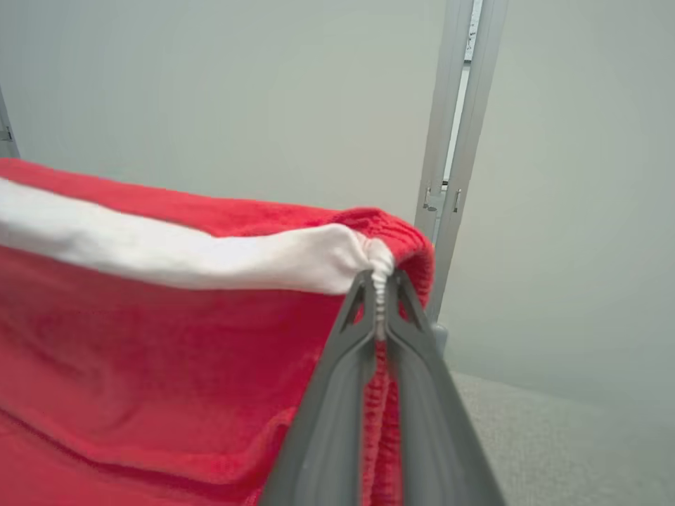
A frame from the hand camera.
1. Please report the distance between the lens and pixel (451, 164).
545mm
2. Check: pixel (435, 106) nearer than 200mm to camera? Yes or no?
no
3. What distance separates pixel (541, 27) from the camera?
441mm
